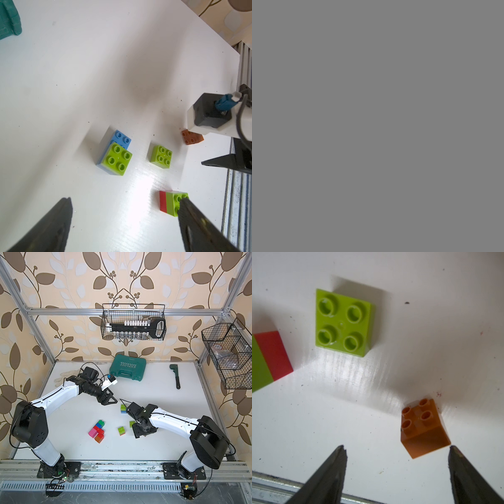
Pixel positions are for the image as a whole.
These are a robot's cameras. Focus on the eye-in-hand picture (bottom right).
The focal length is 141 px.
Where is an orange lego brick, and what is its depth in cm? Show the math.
Pixel: (424, 428)
Edges: (400, 436), (441, 420)
Span in pixels = sqrt((441 - 400)**2 + (436 - 420)**2) = 44 px
Physical span ~ 3.1 cm
Depth = focal length * physical span / span in pixels = 141 * 3.1 / 44 = 9.9 cm
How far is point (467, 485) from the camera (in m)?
0.070
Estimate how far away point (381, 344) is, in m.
0.110
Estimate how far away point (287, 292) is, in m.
0.097
